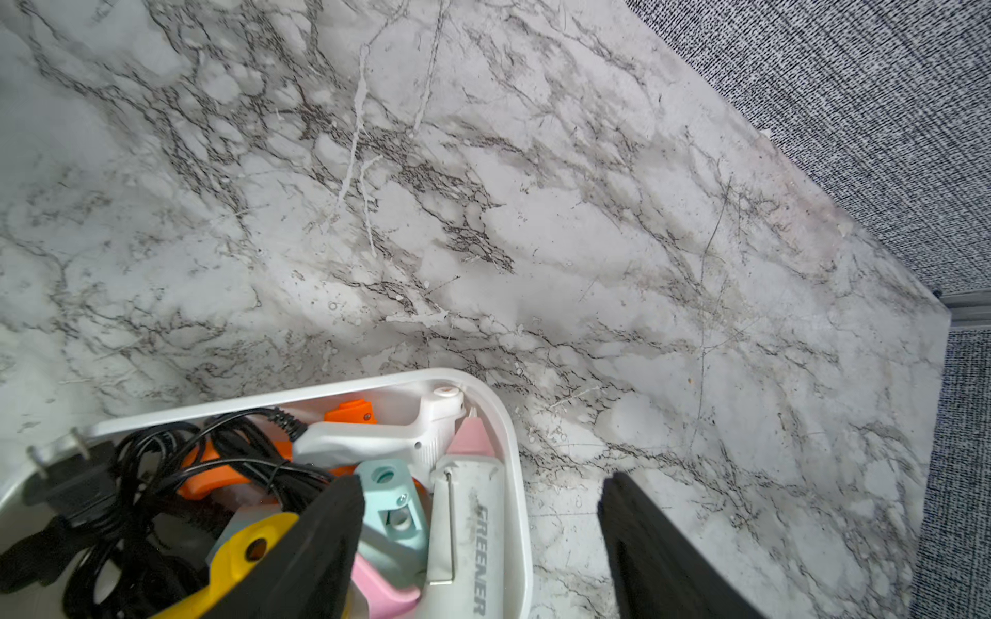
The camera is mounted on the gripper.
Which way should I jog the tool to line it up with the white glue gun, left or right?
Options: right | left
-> left
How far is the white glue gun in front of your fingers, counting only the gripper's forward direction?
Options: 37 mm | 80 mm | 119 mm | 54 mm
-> 80 mm
